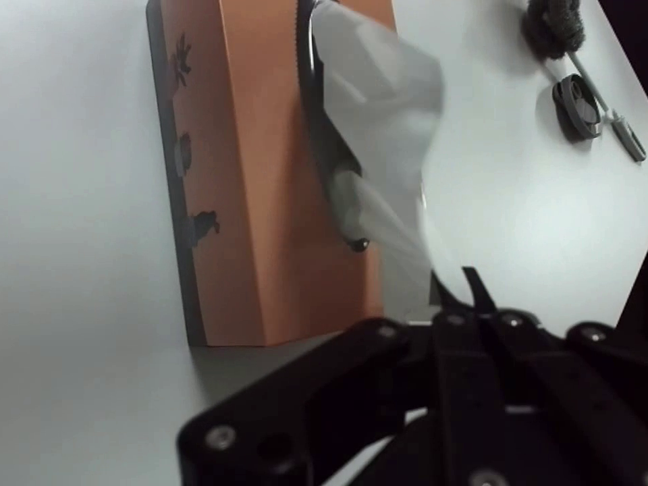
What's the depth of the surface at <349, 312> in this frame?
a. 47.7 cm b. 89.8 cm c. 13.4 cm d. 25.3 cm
d
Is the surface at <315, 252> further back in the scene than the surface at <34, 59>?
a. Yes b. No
b
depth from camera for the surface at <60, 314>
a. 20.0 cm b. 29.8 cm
b
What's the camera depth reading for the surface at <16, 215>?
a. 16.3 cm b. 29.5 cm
b
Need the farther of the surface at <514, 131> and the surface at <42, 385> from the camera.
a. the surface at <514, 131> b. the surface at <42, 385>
a
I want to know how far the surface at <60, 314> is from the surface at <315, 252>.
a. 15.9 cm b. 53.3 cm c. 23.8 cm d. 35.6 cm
a
